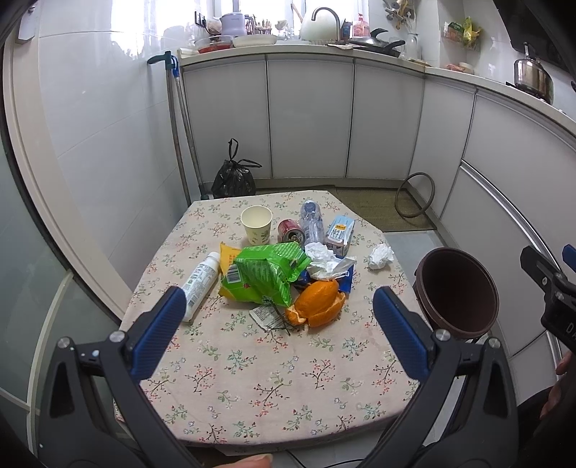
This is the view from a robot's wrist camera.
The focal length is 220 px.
**Say whether the red can at column 290, row 231 is located less than 20 cm from the camera that shot this. (yes/no)**
no

**Okay, the green snack bag at column 268, row 275 versus the paper cup at column 256, row 224: which one's closer to the camera? Use a full sentence.**
Between the paper cup at column 256, row 224 and the green snack bag at column 268, row 275, the nearer to the camera turns out to be the green snack bag.

**Tell me the distance between the camera and the tissue ball at column 381, row 256. Use a full sentence.**
From the viewpoint of this photo, the tissue ball at column 381, row 256 is 44.7 cm away.

**Can you see whether the brown bin at column 455, row 290 or the tied black rubbish bag at column 234, row 176 is farther from the camera? Use a full sentence.**
Between the brown bin at column 455, row 290 and the tied black rubbish bag at column 234, row 176, the greater distance from the camera belongs to the tied black rubbish bag.

